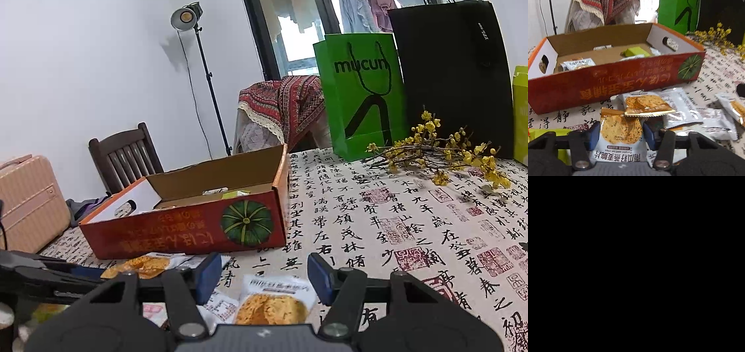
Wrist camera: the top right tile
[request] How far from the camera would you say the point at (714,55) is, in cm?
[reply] 40.7
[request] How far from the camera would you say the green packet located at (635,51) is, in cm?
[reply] 32.7
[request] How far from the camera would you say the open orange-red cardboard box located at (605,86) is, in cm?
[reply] 20.3
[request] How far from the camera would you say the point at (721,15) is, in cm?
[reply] 47.5
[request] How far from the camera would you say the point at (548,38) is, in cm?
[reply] 30.7
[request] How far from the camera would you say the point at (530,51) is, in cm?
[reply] 40.8
